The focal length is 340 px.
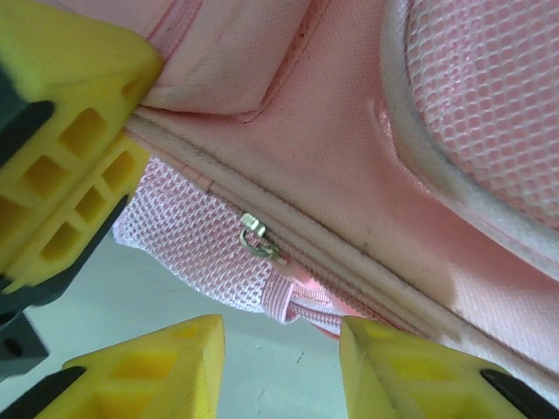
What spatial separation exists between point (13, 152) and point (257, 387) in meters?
0.18

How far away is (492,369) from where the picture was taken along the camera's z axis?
0.06 m

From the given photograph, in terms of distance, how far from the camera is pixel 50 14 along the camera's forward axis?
0.235ft

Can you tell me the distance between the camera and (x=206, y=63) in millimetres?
85

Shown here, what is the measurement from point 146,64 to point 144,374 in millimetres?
72

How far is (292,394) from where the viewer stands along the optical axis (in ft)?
0.61

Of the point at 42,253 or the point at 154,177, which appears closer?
the point at 42,253

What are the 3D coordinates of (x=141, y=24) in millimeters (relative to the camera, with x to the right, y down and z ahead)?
(-38, -51, 94)

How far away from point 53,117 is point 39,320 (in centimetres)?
25.7

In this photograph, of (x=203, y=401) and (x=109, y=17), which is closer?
(x=203, y=401)

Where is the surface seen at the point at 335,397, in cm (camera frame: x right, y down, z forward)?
(3.0, 9.8, 17.8)

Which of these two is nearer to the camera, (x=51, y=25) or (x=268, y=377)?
(x=51, y=25)

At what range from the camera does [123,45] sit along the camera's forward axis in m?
0.08

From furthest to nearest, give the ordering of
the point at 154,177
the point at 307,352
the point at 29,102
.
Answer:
1. the point at 307,352
2. the point at 154,177
3. the point at 29,102

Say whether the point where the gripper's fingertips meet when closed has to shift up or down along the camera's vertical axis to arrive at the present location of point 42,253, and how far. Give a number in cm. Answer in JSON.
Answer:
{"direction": "up", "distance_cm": 2.3}

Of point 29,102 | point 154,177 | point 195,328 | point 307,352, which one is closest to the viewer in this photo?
point 29,102

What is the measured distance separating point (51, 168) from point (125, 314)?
18.3 centimetres

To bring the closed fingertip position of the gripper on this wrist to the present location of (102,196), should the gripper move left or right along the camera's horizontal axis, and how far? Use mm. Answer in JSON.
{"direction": "left", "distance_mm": 48}

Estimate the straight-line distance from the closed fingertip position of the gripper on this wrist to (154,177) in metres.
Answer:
0.07

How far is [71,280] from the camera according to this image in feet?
0.32

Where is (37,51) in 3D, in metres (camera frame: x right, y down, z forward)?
(-0.045, -0.029, 0.063)

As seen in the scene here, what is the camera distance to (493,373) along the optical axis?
62 mm

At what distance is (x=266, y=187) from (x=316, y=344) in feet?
0.40

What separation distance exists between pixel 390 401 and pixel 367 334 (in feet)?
0.07

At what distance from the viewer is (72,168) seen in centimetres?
7.6

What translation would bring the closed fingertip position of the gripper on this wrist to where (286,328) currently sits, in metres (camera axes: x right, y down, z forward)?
(0.003, 0.032, 0.096)

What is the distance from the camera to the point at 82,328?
0.24 m
